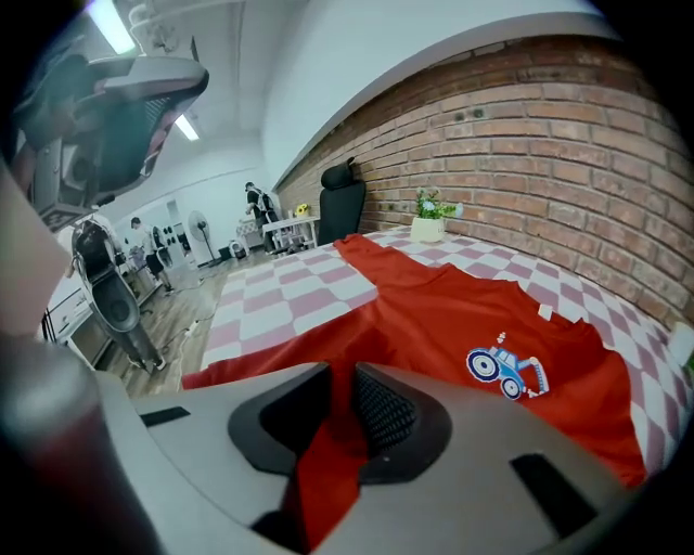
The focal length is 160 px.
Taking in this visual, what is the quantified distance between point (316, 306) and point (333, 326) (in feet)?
0.245

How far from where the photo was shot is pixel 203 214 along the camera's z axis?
2.904 meters

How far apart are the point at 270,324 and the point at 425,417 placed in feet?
0.814

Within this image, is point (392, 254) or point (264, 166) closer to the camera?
point (392, 254)

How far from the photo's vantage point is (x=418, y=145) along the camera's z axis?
525mm

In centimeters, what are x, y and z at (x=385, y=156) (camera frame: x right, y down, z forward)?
(20.3, -64.6, 69.1)

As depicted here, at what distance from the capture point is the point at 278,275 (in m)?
0.411

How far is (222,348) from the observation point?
20.3cm

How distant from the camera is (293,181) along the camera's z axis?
212.0 centimetres

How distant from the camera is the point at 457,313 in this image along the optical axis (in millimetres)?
205

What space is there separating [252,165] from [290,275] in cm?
427.4

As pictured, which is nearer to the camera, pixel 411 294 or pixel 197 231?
pixel 411 294

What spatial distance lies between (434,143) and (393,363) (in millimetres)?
754

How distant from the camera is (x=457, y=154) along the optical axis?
16.47 inches

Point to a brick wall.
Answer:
[542, 130]

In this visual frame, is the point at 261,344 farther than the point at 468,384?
Yes

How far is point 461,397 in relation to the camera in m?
0.053

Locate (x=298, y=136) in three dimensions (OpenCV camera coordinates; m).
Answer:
(-0.417, -1.334, 1.141)
